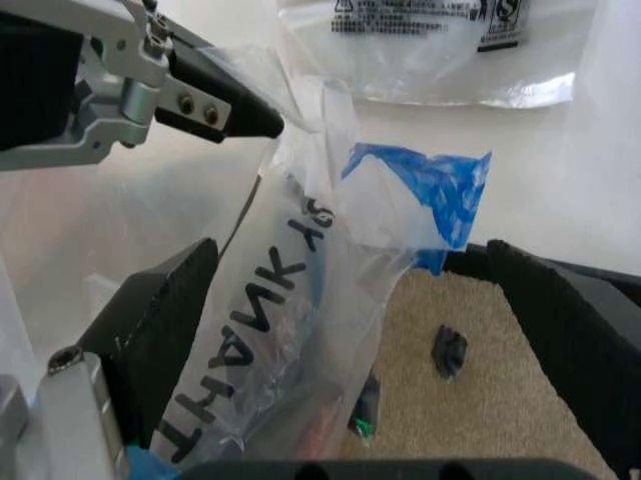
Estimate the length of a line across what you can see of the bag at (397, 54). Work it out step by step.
True size ≈ 31.0 cm
Opposite edges: (284, 54), (581, 54)
Size in the image = 581 − 284 = 297 px
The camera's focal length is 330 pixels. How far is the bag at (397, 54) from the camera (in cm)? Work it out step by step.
Depth = focal length × true size ÷ size in the image = 330 × 31.0 ÷ 297 = 34.4 cm
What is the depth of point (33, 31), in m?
0.076
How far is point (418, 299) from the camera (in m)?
0.504
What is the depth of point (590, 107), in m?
0.336
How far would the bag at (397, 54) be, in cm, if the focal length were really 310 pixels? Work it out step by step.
Depth = focal length × true size ÷ size in the image = 310 × 31.0 ÷ 297 = 32.4 cm
